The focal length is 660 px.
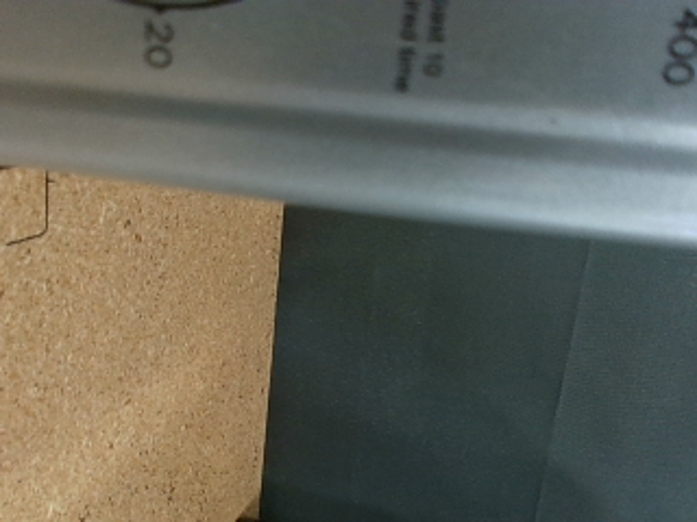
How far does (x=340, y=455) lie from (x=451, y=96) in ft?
1.430

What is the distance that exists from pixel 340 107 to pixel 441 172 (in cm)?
1.1

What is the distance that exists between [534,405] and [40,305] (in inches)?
11.90

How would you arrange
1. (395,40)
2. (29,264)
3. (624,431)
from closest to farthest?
(395,40)
(29,264)
(624,431)

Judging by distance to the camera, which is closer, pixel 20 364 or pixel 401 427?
pixel 20 364

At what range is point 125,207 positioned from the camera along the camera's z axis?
0.264 meters

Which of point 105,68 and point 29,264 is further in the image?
point 29,264

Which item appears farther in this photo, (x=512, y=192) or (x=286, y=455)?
(x=286, y=455)

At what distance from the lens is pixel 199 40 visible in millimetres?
63

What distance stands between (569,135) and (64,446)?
0.244 m

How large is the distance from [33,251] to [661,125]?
207 mm

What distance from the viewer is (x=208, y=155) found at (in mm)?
65

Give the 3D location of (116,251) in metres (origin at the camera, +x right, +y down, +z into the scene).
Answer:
(-0.095, -0.003, 0.263)

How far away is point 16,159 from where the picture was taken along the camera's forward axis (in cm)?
7.0

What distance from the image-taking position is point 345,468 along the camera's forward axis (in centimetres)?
47.0

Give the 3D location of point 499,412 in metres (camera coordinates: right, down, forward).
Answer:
(0.090, 0.099, 0.428)

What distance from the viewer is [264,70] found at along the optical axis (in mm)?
63

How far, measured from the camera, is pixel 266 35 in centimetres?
6.2

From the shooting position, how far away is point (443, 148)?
6.2cm

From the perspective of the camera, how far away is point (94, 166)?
6.8 centimetres

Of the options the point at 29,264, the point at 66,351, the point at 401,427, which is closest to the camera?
the point at 29,264

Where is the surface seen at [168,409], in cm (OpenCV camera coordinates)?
(-9.3, 7.4, 32.7)

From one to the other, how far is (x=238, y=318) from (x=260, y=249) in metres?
0.046
